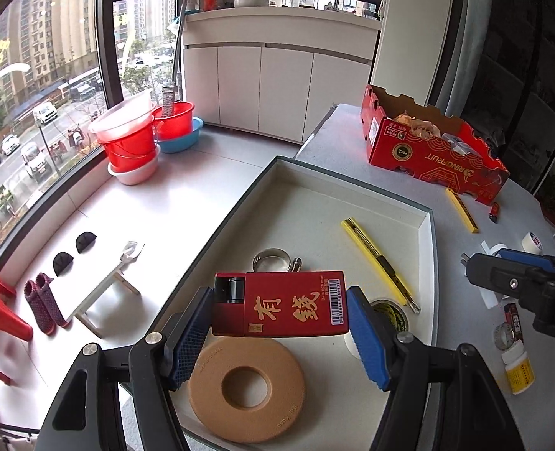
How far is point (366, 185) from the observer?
0.863ft

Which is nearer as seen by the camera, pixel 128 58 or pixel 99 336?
pixel 99 336

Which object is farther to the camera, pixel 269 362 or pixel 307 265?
pixel 307 265

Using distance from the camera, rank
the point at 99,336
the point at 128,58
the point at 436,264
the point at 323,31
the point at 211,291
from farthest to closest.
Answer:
1. the point at 128,58
2. the point at 323,31
3. the point at 99,336
4. the point at 436,264
5. the point at 211,291

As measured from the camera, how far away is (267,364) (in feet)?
0.464

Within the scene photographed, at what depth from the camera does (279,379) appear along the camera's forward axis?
0.135 metres

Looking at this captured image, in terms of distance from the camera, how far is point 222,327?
0.103 m

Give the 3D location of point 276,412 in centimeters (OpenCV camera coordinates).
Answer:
(-0.1, 12.3, 12.0)

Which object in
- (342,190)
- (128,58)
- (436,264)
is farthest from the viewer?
(128,58)

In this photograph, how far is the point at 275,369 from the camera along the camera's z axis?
14.0 cm

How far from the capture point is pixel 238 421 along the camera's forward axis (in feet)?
0.372

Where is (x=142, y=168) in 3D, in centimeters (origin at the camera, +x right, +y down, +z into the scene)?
(-70.3, -30.1, 106.4)

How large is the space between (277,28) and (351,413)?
136.5 centimetres

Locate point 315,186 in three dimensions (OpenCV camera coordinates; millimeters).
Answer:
(48, -49, 290)

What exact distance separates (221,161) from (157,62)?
89.8 centimetres

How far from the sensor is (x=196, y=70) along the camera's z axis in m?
1.208

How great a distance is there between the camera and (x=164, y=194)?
1.068 meters

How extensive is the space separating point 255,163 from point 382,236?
1111 millimetres

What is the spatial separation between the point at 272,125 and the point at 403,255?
127.1 centimetres

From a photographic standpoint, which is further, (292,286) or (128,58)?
(128,58)

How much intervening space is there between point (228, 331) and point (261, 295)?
24 mm

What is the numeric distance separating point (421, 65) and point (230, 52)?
99.4 cm

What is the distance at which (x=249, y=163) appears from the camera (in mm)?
1273
